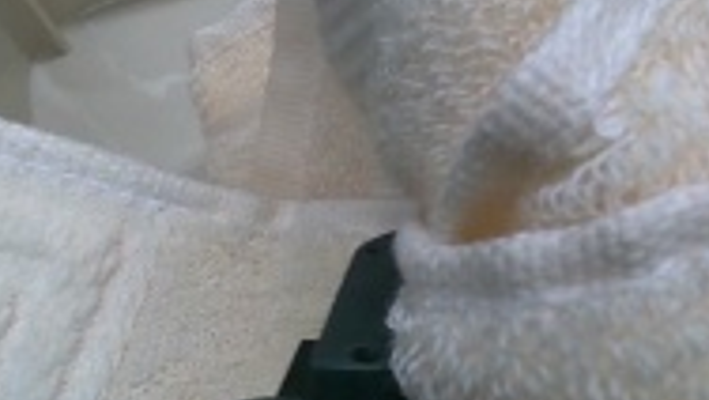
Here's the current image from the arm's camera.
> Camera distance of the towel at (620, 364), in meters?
0.07
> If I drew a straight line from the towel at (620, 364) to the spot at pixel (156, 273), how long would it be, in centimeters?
7
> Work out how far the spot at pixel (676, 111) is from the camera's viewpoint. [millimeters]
70
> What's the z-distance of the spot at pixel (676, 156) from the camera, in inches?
3
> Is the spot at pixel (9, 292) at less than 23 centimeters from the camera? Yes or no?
Yes
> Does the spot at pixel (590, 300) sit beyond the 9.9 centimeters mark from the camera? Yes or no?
No
